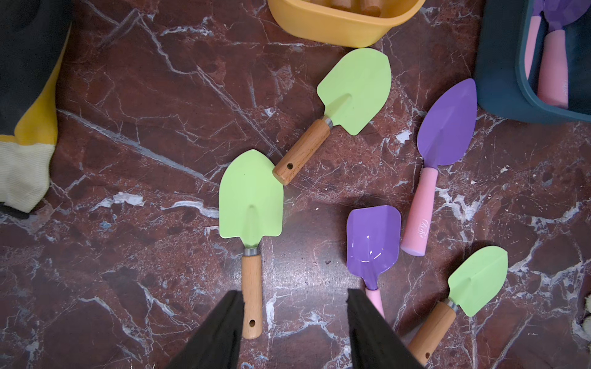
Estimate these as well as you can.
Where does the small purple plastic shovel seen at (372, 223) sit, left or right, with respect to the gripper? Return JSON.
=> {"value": "right"}
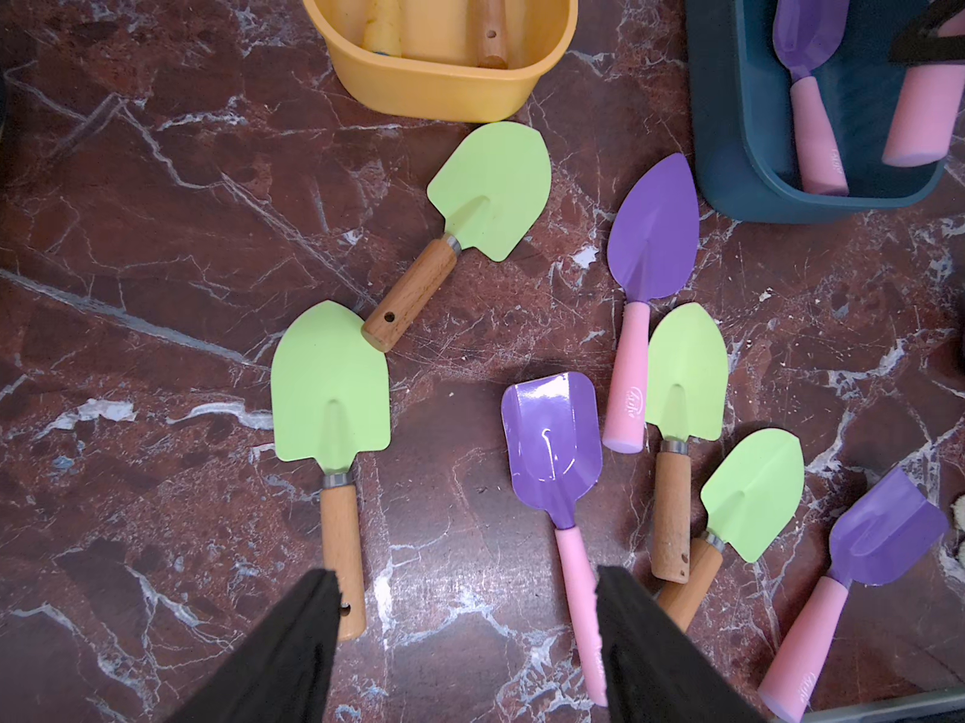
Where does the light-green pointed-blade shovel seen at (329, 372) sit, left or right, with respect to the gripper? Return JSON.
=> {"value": "left"}
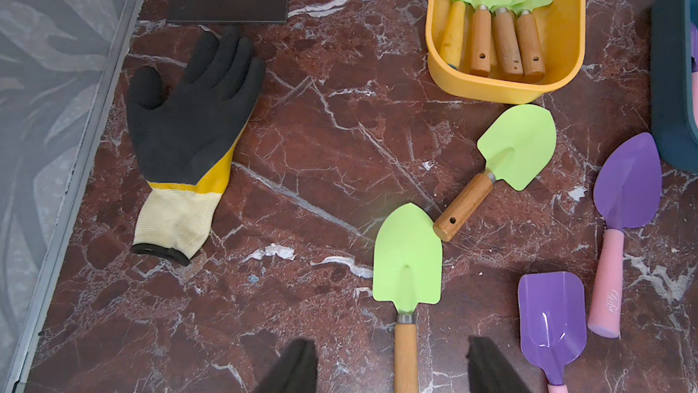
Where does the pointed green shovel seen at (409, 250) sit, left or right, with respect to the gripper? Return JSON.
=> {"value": "right"}
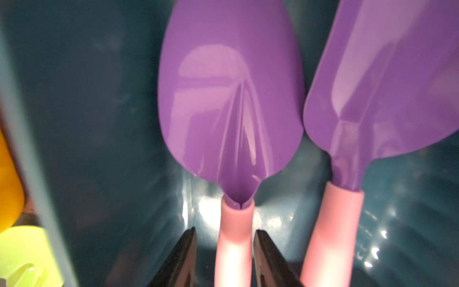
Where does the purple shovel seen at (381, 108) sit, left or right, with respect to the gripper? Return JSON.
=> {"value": "right"}
